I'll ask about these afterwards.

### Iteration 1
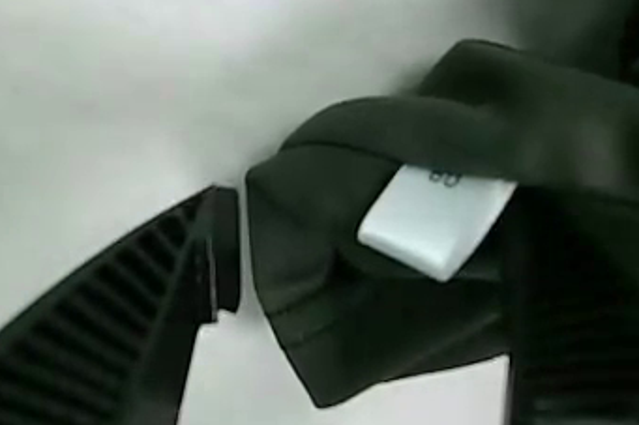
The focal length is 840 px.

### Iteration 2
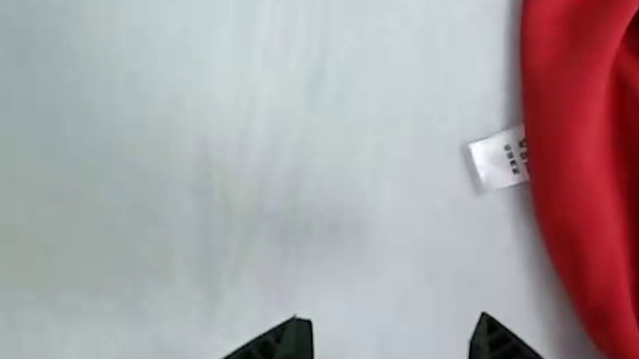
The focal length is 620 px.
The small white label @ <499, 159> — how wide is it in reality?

Something like 0.017 m.

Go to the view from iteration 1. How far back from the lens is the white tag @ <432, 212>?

Around 0.117 m.

